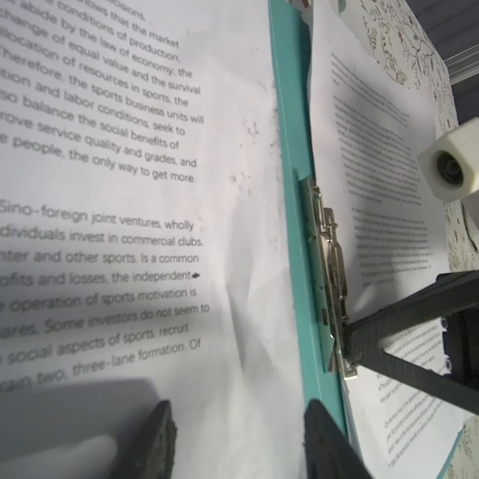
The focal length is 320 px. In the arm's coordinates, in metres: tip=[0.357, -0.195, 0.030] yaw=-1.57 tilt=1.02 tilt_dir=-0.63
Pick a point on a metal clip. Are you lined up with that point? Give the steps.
Metal clip: at (328, 268)
Spot straight below the gripper: (198, 412)
Gap right in the image ≈ 0.077 m
Gap up in the image ≈ 0.055 m
Image right, in the arm's axes = (cos(yaw), sin(yaw)) = (cos(-1.57), sin(-1.57)) = (0.001, -1.000)
Image up, in the arm's axes = (-sin(yaw), cos(yaw)) = (1.000, 0.001)
Move = gap right × image right + gap up × image up = 0.077 × (0.001, -1.000) + 0.055 × (1.000, 0.001) = (0.055, -0.077) m
Target = tip + move = (0.357, -0.195) + (0.055, -0.077) = (0.412, -0.272) m
Distance to move = √(0.055² + (-0.077)²) = 0.095 m
Lined up (within 0.02 m)? 0.095 ≥ 0.02, so no
